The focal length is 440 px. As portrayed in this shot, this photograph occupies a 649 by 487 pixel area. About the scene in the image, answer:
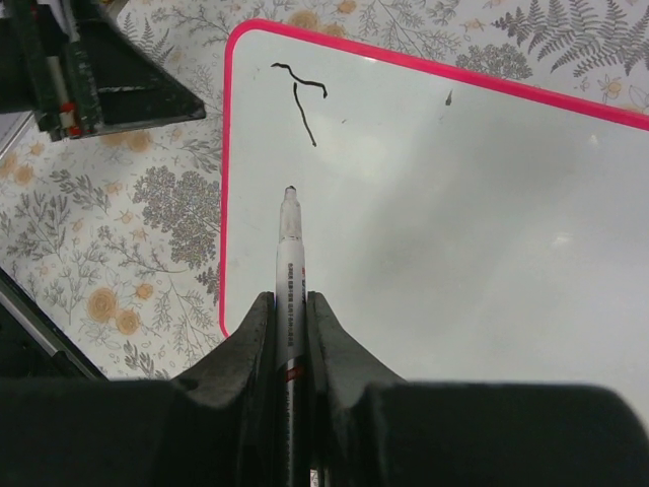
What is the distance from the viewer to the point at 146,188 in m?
0.51

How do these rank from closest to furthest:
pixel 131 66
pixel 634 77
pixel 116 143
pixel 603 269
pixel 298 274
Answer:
pixel 298 274 < pixel 603 269 < pixel 131 66 < pixel 634 77 < pixel 116 143

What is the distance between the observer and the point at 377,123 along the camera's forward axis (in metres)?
0.25

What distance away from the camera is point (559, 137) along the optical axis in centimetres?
21.7

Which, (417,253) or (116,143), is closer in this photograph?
(417,253)

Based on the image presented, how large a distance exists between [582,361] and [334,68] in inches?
9.00

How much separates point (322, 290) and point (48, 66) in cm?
23.1

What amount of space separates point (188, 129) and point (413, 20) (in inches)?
11.28

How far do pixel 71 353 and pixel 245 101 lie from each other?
1.256ft

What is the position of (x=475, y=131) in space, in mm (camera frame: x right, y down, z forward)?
(77, -58, 231)

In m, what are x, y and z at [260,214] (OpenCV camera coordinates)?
(-0.048, -0.021, 0.321)

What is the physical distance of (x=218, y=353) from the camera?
0.295 ft

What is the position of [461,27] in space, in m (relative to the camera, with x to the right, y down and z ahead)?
(0.148, -0.234, 0.487)

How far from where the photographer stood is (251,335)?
0.10 meters

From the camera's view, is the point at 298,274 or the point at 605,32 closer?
the point at 298,274

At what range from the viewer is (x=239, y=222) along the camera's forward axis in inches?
13.21

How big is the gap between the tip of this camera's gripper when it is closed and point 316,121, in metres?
0.15

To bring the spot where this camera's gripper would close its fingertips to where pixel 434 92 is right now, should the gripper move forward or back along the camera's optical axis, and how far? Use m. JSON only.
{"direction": "forward", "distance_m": 0.083}

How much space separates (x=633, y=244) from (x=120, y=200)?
1.623 feet

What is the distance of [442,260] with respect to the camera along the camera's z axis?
0.910ft

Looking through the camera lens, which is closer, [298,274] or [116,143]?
[298,274]

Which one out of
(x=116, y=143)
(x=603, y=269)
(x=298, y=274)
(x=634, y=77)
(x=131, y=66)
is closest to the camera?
(x=298, y=274)

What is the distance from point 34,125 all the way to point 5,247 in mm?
168

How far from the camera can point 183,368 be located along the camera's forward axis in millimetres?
455

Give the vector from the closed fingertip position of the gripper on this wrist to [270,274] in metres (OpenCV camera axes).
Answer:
(-0.032, 0.005, 0.200)

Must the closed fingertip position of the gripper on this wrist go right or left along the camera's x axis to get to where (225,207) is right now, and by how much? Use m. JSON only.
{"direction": "left", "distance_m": 0.065}

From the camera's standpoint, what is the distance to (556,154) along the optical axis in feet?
0.73
